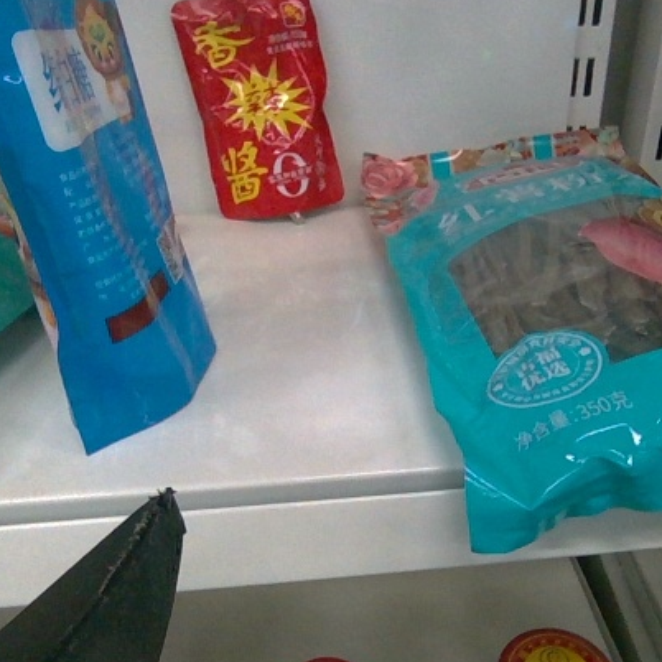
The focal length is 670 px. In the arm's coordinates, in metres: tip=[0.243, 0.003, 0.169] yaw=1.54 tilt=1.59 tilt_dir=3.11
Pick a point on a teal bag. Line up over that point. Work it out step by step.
Teal bag: pixel (639, 341)
Spot straight below the gripper: below the picture
Gap right in the picture: about 0.081 m
Gap up in the picture: about 0.139 m
Picture right, in the arm's axes = (cos(yaw), sin(yaw)) = (cos(1.54), sin(1.54)) = (0.031, 1.000)
Picture up, in the arm's axes = (-sin(yaw), cos(yaw)) = (-1.000, 0.031)
Move = gap right * picture right + gap up * picture up = 0.081 * (0.031, 1.000) + 0.139 * (-1.000, 0.031) = (-0.136, 0.085) m
Goal = tip + move = (0.243, 0.003) + (-0.136, 0.085) = (0.107, 0.088) m
Distance to move = sqrt((-0.136)^2 + 0.085^2) = 0.160 m
Lined up already (within 0.02 m)? 0.160 >= 0.02, so no
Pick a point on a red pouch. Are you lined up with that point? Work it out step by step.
Red pouch: pixel (256, 101)
Spot straight below the gripper: below the picture
Gap right in the picture: about -0.101 m
Gap up in the picture: about 0.423 m
Picture right, in the arm's axes = (cos(yaw), sin(yaw)) = (cos(1.54), sin(1.54)) = (0.031, 1.000)
Picture up, in the arm's axes = (-sin(yaw), cos(yaw)) = (-1.000, 0.031)
Move = gap right * picture right + gap up * picture up = -0.101 * (0.031, 1.000) + 0.423 * (-1.000, 0.031) = (-0.426, -0.088) m
Goal = tip + move = (0.243, 0.003) + (-0.426, -0.088) = (-0.183, -0.085) m
Distance to move = sqrt((-0.426)^2 + (-0.088)^2) = 0.435 m
Lined up (within 0.02 m)? 0.435 >= 0.02, so no
